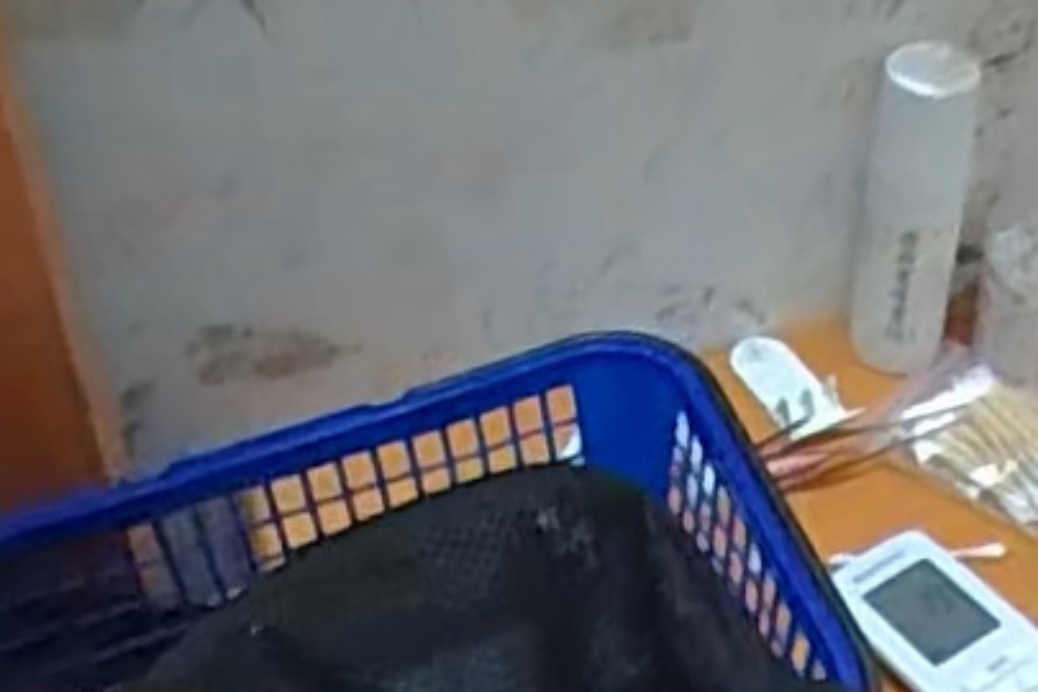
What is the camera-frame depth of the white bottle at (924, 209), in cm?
67.8
